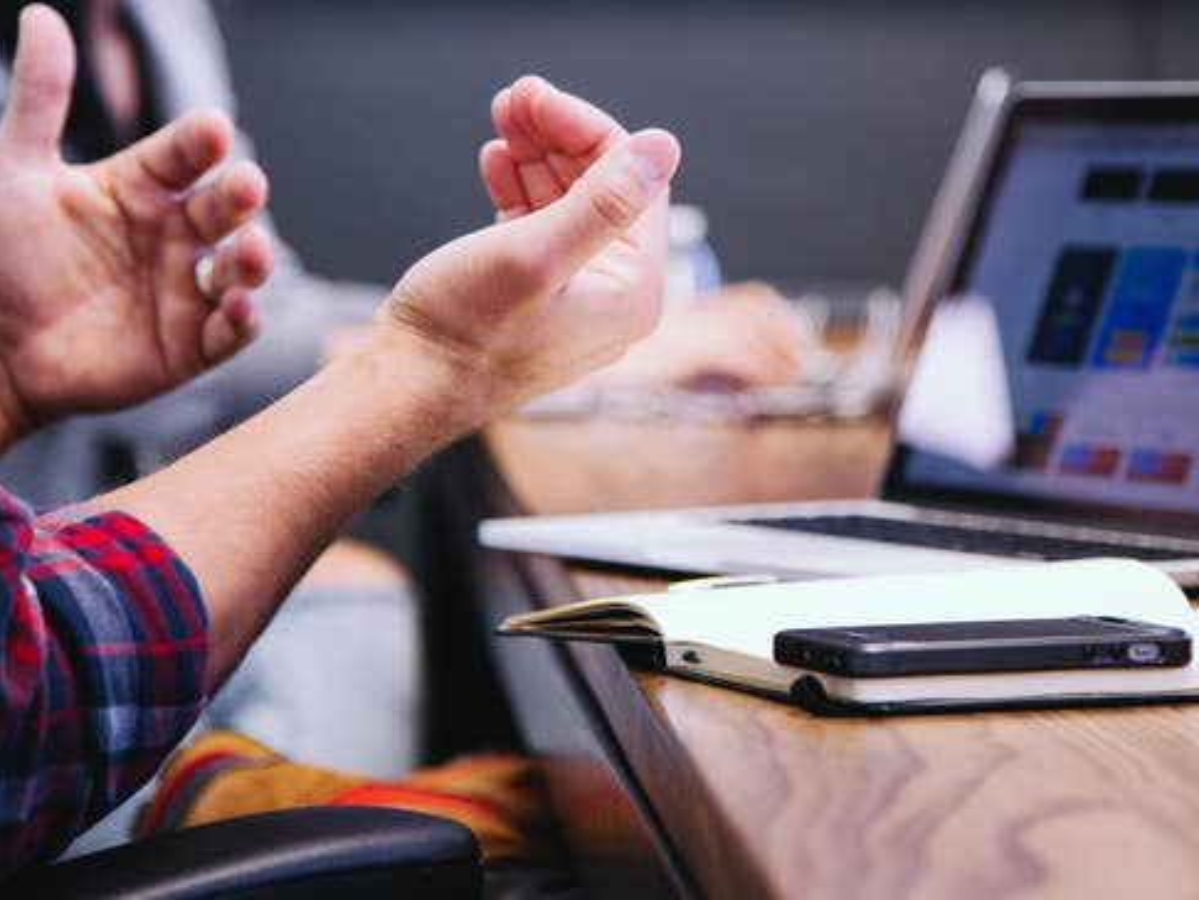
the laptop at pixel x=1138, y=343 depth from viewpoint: 47.6 inches
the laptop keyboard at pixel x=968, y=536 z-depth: 45.8 inches
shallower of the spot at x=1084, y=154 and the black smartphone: The black smartphone
